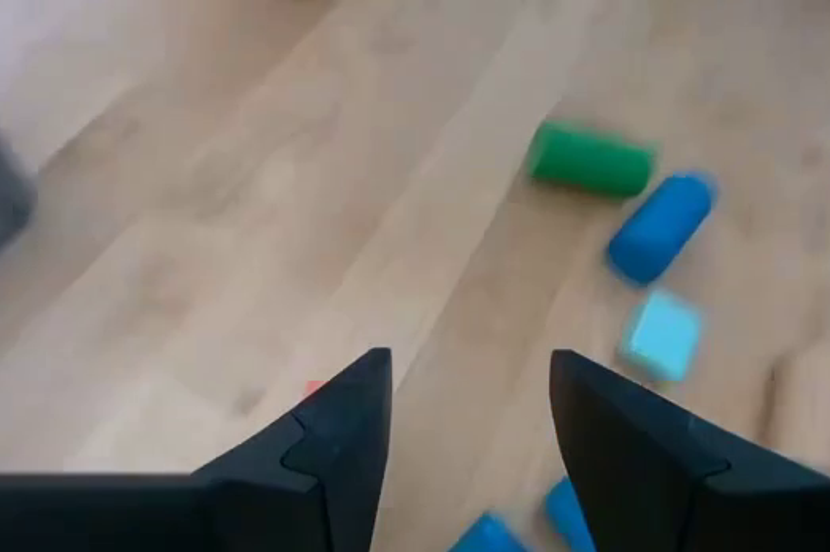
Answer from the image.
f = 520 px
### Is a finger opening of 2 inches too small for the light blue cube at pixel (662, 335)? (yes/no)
No.

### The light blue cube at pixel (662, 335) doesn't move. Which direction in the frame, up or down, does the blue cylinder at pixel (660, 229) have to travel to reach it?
Down.

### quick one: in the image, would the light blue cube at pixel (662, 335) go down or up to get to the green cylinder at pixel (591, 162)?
Up.

